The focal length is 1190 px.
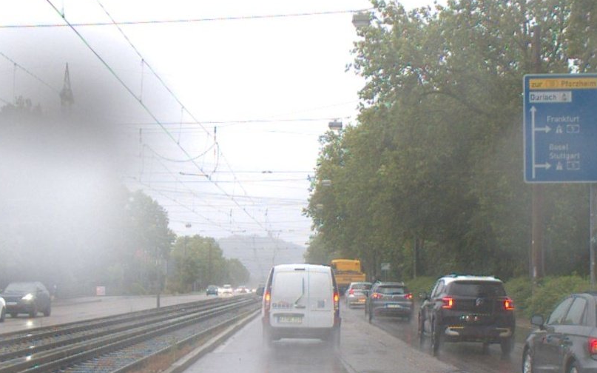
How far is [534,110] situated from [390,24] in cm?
1311

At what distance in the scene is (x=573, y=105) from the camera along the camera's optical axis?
39377mm

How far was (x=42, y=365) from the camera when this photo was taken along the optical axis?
23.2 metres

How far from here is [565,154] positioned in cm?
3925

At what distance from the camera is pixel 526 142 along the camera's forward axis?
129ft

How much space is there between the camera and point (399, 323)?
145 feet

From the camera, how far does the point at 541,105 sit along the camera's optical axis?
3946cm

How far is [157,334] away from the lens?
35.9 meters

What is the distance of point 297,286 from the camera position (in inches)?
999

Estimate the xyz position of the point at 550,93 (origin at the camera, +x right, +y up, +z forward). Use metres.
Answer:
(8.29, 2.89, 39.48)

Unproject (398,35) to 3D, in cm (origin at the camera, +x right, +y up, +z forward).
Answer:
(423, 607, 5113)

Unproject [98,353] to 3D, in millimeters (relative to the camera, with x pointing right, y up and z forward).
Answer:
(-4368, -3460, 25854)

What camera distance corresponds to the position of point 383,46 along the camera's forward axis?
48.8m
